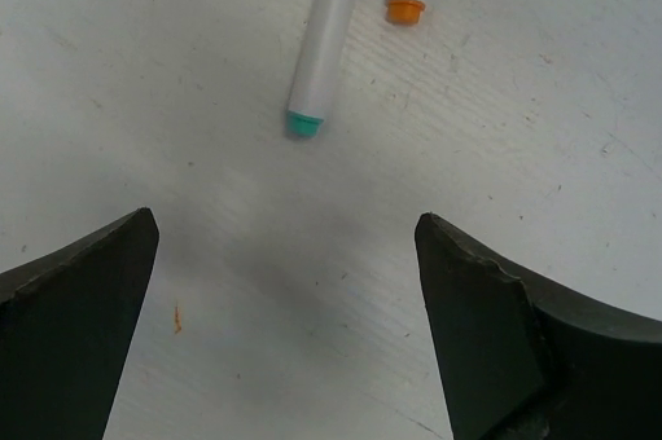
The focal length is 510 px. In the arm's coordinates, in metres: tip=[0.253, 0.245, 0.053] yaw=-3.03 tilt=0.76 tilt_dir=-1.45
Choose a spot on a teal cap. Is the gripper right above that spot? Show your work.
Teal cap: at (303, 126)
Where the gripper would land: (290, 201)
Error right in the image ≈ 0.005 m
Error up in the image ≈ 0.029 m
Image right, in the arm's axes = (cos(yaw), sin(yaw)) = (cos(-3.03), sin(-3.03)) = (-0.994, -0.111)
Image up, in the arm's axes = (-sin(yaw), cos(yaw)) = (0.111, -0.994)
Move = error right · image right + error up · image up = 0.005 · (-0.994, -0.111) + 0.029 · (0.111, -0.994) = (-0.002, -0.029) m
Goal = tip + move = (0.253, 0.245) + (-0.002, -0.029) = (0.251, 0.216) m
Distance to move = √((-0.002)² + (-0.029)²) = 0.029 m
Lined up (within 0.02 m)? 0.029 ≥ 0.02, so no
